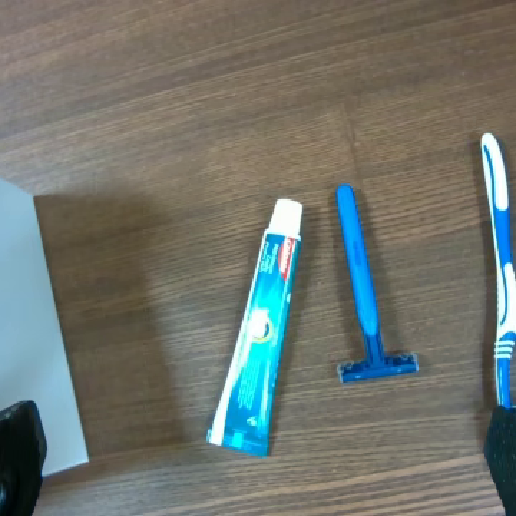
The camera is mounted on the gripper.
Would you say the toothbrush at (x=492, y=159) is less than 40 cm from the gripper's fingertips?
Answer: Yes.
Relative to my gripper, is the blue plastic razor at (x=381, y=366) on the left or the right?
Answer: Right.
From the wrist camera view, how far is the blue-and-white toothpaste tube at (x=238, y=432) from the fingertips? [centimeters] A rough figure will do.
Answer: 17 cm.
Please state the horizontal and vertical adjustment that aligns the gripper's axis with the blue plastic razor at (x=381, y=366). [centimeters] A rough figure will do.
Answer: Right 6 cm, down 8 cm.
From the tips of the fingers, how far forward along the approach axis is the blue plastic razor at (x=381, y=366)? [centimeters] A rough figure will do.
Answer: 13 cm.
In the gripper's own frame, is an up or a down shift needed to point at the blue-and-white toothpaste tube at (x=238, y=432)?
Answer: Down.
